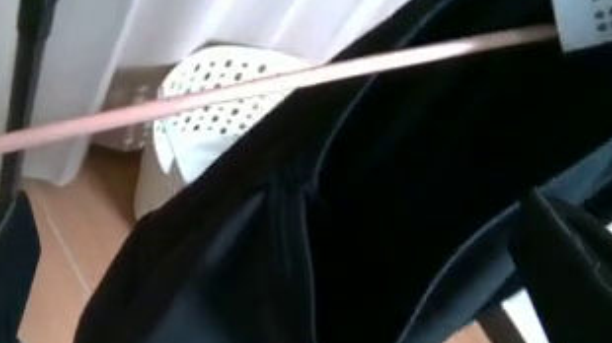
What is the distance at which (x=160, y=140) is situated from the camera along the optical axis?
1075mm

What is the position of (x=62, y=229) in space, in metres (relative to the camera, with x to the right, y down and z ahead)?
(-0.472, 0.111, 1.194)

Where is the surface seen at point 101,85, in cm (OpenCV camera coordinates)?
(-31.4, -13.1, 97.2)

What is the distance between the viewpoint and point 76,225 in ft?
3.975

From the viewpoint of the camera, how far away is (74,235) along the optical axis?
47.12 inches

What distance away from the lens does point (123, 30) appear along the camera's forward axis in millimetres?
886

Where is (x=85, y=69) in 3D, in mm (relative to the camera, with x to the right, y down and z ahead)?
(-323, -148, 929)

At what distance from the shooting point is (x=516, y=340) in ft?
4.970

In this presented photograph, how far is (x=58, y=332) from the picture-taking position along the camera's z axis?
1083mm

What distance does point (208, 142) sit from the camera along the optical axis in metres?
1.318

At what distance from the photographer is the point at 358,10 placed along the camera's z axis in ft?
4.251

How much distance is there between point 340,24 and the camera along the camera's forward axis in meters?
1.308
